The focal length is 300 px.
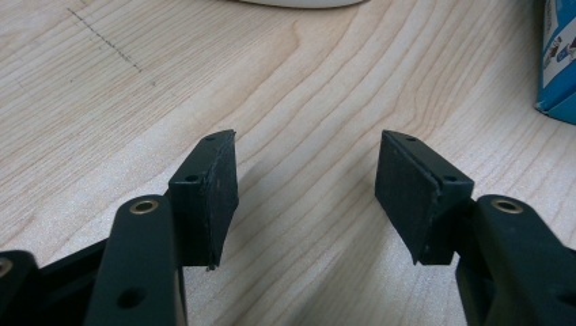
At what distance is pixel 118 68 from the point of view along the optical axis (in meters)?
0.135

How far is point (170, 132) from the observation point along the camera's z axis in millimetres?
120

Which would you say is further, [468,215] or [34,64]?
[34,64]

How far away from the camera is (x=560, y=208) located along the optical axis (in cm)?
10.6

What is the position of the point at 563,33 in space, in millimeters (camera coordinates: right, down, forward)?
(116, -55, 125)

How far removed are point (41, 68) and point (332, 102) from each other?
0.133 meters

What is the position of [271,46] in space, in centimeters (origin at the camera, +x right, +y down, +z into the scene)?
(-0.8, -5.6, 14.1)

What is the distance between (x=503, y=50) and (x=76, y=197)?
0.646 ft

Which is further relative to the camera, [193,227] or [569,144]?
[569,144]

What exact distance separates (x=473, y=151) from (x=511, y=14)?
0.304 feet

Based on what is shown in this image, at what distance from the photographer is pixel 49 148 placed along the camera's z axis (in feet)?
0.382

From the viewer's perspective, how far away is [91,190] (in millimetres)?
109

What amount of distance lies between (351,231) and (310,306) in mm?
28

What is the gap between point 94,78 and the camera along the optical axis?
132 millimetres

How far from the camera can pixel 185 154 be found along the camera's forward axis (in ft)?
0.379

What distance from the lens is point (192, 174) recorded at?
7.0cm

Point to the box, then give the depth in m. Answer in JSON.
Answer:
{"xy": [559, 60], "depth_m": 0.120}

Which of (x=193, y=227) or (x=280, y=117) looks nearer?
(x=193, y=227)
